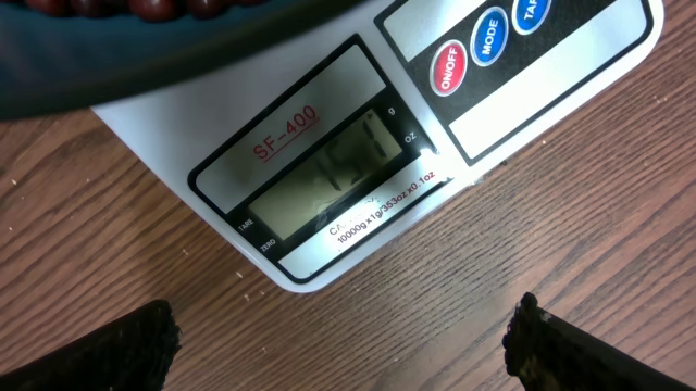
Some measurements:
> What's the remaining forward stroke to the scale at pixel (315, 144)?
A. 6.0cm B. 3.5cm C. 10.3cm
B. 3.5cm
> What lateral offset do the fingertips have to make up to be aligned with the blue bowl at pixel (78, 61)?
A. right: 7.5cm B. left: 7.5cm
B. left: 7.5cm
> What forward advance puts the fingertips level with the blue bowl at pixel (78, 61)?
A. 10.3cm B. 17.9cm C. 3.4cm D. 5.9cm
C. 3.4cm
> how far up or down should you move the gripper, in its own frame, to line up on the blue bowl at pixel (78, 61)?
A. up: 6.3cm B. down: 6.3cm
A. up: 6.3cm
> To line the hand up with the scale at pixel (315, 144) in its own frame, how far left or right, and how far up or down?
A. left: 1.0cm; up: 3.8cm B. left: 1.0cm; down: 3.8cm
A. left: 1.0cm; up: 3.8cm
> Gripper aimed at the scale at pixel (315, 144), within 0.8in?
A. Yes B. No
B. No
